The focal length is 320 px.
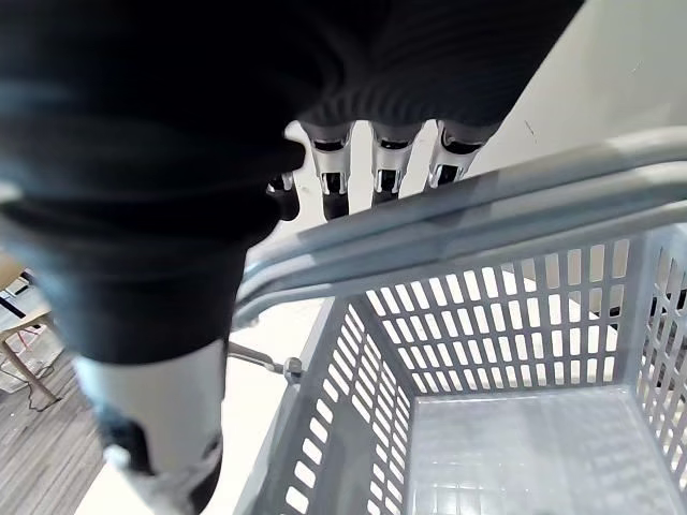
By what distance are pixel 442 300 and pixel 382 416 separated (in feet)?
0.457

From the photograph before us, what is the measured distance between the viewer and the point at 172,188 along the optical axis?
0.049 m

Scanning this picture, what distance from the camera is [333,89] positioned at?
0.062 meters

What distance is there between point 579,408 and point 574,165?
1.171ft

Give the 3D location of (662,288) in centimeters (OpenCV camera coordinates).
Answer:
(24.6, 1.3, 24.0)

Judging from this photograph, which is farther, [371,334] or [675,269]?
[371,334]

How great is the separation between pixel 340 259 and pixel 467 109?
52 mm

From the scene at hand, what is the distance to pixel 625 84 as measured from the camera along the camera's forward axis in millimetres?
342

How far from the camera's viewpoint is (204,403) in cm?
7.2

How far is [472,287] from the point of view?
1.184 feet

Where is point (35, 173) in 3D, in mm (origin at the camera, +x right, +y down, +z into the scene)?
(-41, -13, 44)

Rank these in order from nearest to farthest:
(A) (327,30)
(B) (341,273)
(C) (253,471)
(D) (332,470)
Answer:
(A) (327,30) → (B) (341,273) → (C) (253,471) → (D) (332,470)

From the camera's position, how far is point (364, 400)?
294 millimetres

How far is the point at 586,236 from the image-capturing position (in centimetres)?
8.4

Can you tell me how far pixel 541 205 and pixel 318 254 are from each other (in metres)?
0.062

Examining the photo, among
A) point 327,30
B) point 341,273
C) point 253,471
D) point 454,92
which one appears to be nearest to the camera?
point 327,30

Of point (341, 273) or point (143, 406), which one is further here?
point (341, 273)

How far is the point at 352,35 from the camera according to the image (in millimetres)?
53

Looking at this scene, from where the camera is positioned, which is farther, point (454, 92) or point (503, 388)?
point (503, 388)

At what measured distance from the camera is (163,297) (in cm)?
5.6

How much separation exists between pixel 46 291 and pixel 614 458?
420mm

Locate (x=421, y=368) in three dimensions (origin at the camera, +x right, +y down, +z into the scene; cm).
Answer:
(10.1, 11.5, 37.8)

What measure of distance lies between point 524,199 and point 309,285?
0.066m
